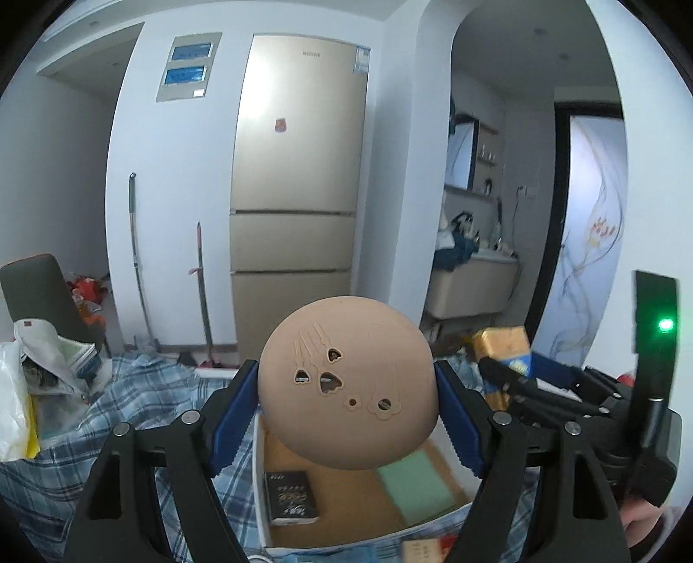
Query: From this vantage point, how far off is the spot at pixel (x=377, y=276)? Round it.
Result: 1.51 m
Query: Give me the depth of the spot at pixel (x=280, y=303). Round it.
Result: 1.13 m
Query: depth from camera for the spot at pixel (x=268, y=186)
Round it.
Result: 0.95 m
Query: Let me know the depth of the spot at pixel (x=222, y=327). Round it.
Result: 1.59 m
